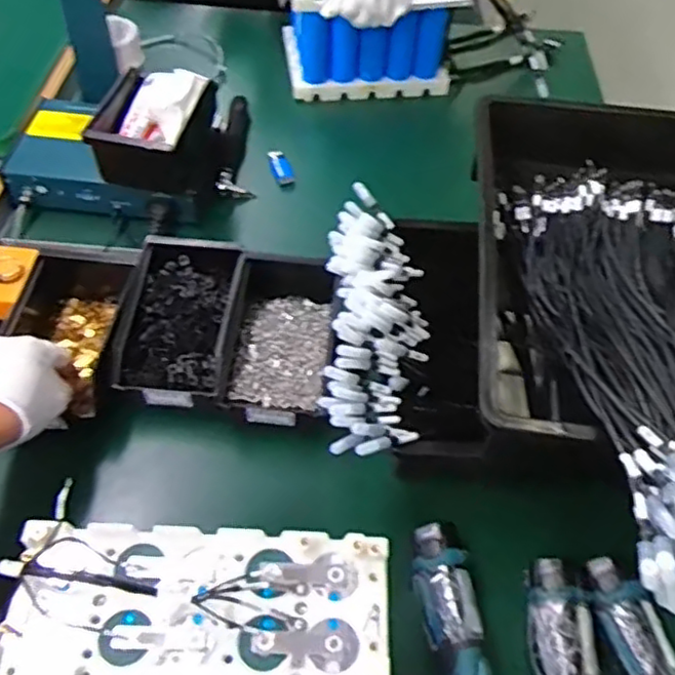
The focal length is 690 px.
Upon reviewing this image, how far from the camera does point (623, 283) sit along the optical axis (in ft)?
2.119

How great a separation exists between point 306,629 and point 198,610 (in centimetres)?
6.8

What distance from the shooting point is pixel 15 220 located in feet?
2.655

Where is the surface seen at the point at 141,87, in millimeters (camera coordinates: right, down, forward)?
(-235, -298, 820)

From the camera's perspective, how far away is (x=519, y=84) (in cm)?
110.1

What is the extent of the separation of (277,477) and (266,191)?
0.396 m

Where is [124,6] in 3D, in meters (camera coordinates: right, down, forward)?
(-0.352, -0.547, 1.134)

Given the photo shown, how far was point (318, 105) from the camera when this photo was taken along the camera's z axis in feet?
3.334

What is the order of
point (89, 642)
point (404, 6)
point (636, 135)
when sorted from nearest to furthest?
point (89, 642)
point (636, 135)
point (404, 6)

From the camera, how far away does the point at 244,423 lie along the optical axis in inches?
25.76

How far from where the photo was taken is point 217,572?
1.462ft

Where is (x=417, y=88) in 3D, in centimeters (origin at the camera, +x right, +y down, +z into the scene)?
(11.9, -37.3, 102.8)

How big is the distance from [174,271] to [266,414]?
190 mm

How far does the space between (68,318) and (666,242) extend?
0.630 metres

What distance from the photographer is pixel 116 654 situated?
414 millimetres

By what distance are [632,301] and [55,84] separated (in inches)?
31.12

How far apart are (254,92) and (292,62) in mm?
81

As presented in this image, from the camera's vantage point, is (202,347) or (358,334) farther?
(202,347)

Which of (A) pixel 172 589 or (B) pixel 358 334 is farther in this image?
(B) pixel 358 334

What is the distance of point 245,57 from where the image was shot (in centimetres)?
106.5

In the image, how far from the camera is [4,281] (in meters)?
0.721

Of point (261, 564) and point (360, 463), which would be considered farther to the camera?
point (360, 463)

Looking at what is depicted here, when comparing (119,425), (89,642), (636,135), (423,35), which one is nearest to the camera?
(89,642)
